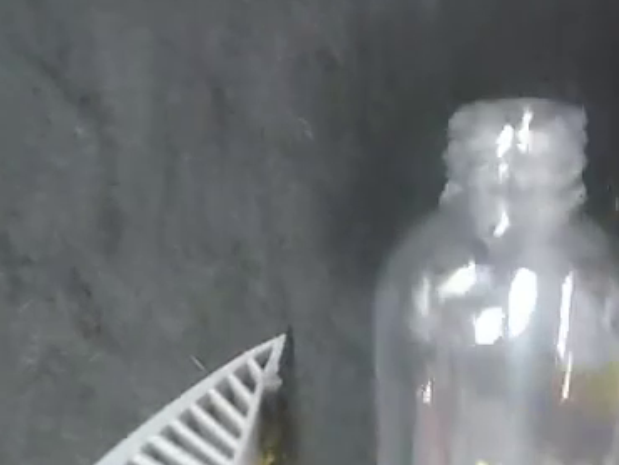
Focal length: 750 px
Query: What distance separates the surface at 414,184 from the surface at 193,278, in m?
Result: Roughly 0.050 m
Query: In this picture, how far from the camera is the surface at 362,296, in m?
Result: Roughly 0.156 m
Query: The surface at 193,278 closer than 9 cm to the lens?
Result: No
